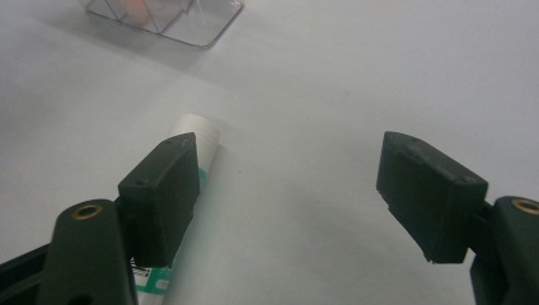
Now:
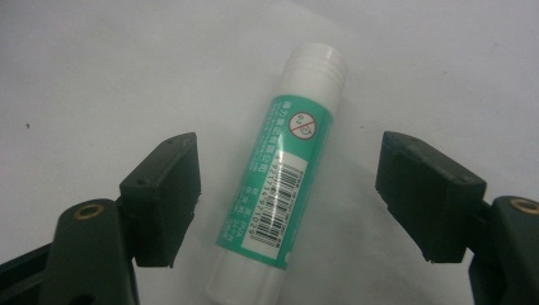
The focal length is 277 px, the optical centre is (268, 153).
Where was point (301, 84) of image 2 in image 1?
hidden
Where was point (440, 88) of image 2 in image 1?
[303, 132]
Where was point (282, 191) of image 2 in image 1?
hidden
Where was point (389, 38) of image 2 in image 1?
[265, 97]
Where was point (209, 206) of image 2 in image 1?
hidden
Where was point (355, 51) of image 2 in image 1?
[238, 110]
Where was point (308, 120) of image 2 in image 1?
hidden
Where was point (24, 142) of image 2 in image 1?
out of view
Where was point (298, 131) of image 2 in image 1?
hidden
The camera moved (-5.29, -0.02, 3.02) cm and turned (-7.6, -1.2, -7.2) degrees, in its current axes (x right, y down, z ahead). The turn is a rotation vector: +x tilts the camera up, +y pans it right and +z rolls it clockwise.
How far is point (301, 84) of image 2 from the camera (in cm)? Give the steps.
In image 1: hidden, so can't triangulate
Estimated depth ≈ 10.0 cm
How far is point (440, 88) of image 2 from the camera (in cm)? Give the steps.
In image 1: (303, 132)
Lens distortion: small
Corrected for the turn = (303, 132) rotated by (7.6, 1.2, 7.2) degrees = (314, 99)
Shift in x = 314 - 440 = -126 px
Pixels from centre = 314 - 268 = 46 px
Depth = (focal length × move right - pixels from centre × move ahead) / shift = (277 × (-5.29) - 46 × 3.02) / (-126) = (-1465.33 - 138.92) / (-126) = -1604.25 / (-126) = 12.7 cm
